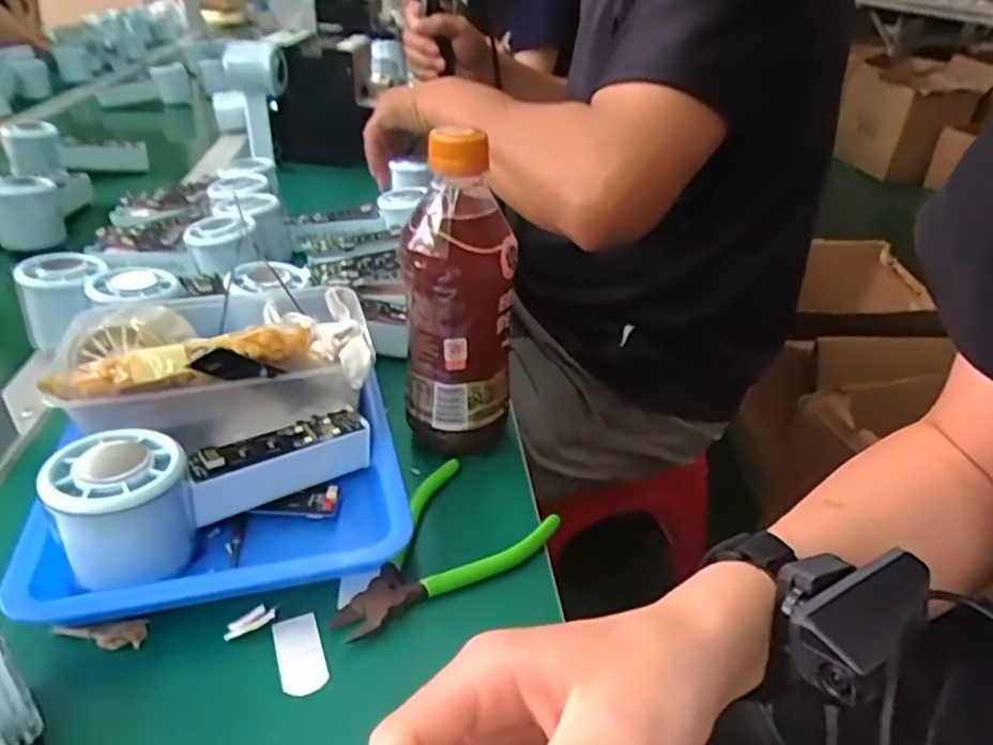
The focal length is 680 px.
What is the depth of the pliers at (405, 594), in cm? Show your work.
Opposite edges: (459, 468), (346, 642)
Real size across the view ≈ 10.5 cm
Apparent size = √((459 - 346)² + (642 - 468)²) = 207 px
Depth = focal length × real size / apparent size = 680 × 10.5 / 207 = 34.5 cm
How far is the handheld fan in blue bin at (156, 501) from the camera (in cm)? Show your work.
Opposite edges: (42, 507), (369, 455)
Real size across the view ≈ 16.7 cm
Apparent size = √((369 - 42)² + (507 - 455)²) = 331 px
Depth = focal length × real size / apparent size = 680 × 16.7 / 331 = 34.3 cm
